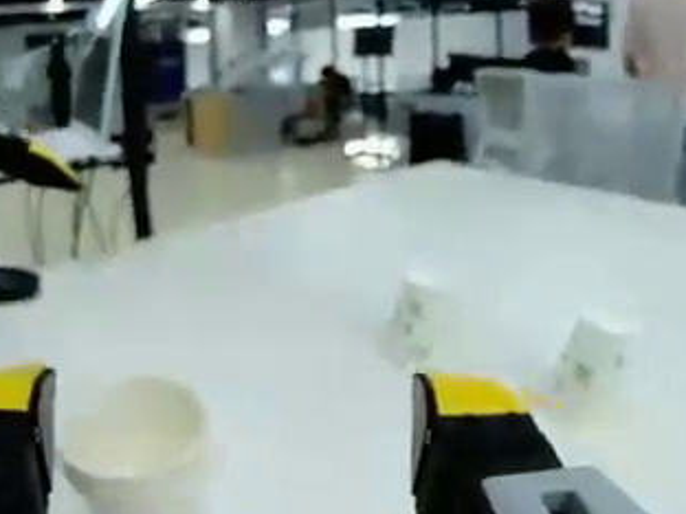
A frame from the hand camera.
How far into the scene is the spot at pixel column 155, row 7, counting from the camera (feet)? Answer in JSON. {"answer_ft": 14.9}
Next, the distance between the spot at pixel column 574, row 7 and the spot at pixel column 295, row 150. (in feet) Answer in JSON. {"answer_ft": 12.0}
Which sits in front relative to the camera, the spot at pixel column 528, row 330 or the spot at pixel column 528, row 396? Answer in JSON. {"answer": "spot at pixel column 528, row 396"}
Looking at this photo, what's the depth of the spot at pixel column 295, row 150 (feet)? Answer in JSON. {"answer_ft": 17.6}
